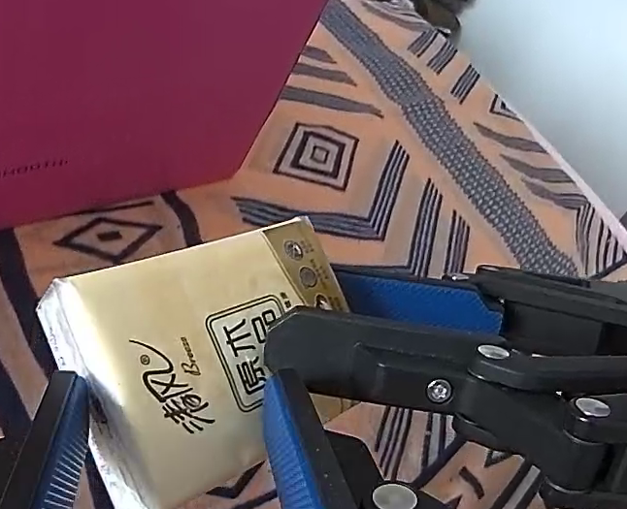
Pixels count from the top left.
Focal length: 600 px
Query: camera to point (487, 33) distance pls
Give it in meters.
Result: 1.578 meters or so.
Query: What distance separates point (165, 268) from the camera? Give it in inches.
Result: Looks like 4.9 inches.
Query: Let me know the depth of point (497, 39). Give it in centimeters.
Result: Approximately 156.0 centimeters.
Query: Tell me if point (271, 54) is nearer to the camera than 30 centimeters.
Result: yes
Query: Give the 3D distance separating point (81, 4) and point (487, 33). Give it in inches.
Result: It comes to 64.6 inches.
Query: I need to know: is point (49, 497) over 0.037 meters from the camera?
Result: yes
